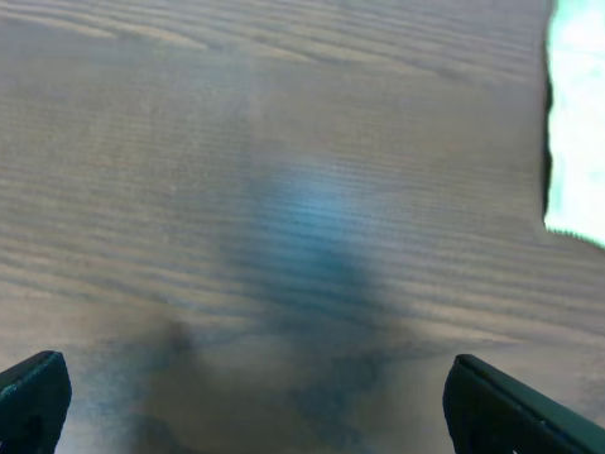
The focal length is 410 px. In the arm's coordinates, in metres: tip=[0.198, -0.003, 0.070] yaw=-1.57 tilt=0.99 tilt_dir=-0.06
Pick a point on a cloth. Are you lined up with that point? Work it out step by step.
Cloth: pixel (601, 29)
Going straight down, the gripper lands at: (231, 413)
Gap right in the image ≈ 0.283 m
Gap up in the image ≈ 0.279 m
Image right, in the arm's axes = (cos(yaw), sin(yaw)) = (cos(-1.57), sin(-1.57)) = (0.001, -1.000)
Image up, in the arm's axes = (-sin(yaw), cos(yaw)) = (1.000, 0.001)
Move = gap right * image right + gap up * image up = 0.283 * (0.001, -1.000) + 0.279 * (1.000, 0.001) = (0.279, -0.283) m
Target = tip + move = (0.198, -0.003) + (0.279, -0.283) = (0.477, -0.286) m
Length of the move = sqrt(0.279^2 + (-0.283)^2) = 0.397 m
Lined up (within 0.02 m)? 0.397 >= 0.02, so no
